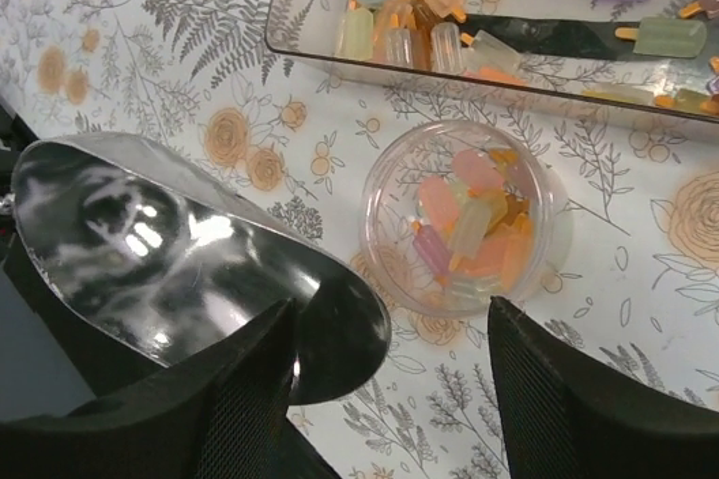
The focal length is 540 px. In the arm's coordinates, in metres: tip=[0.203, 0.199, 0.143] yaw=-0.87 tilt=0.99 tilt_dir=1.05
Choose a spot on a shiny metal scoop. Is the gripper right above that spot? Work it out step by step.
Shiny metal scoop: pixel (160, 256)
Where the gripper would land: (393, 307)
Gap right in the image ≈ -0.062 m
Gap up in the image ≈ 0.014 m
Image right, in the arm's axes = (cos(yaw), sin(yaw)) = (cos(-0.87), sin(-0.87)) = (0.645, -0.764)
Image up, in the arm's axes = (-sin(yaw), cos(yaw)) = (0.764, 0.645)
Move = gap right · image right + gap up · image up = -0.062 · (0.645, -0.764) + 0.014 · (0.764, 0.645) = (-0.029, 0.056) m
New position = tip + move = (0.203, 0.199) + (-0.029, 0.056) = (0.174, 0.255) m
Distance to move = √((-0.029)² + 0.056²) = 0.063 m
Lined up (within 0.02 m)? 0.063 ≥ 0.02, so no
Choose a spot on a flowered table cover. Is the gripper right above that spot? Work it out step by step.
Flowered table cover: pixel (115, 18)
Where the gripper would land: (393, 307)
Gap right in the image ≈ -0.311 m
Gap up in the image ≈ 0.199 m
Image right, in the arm's axes = (cos(yaw), sin(yaw)) = (cos(-0.87), sin(-0.87)) = (0.645, -0.764)
Image up, in the arm's axes = (-sin(yaw), cos(yaw)) = (0.764, 0.645)
Move = gap right · image right + gap up · image up = -0.311 · (0.645, -0.764) + 0.199 · (0.764, 0.645) = (-0.049, 0.366) m
New position = tip + move = (0.203, 0.199) + (-0.049, 0.366) = (0.154, 0.565) m
Distance to move = √((-0.049)² + 0.366²) = 0.369 m
Lined up (within 0.02 m)? 0.369 ≥ 0.02, so no
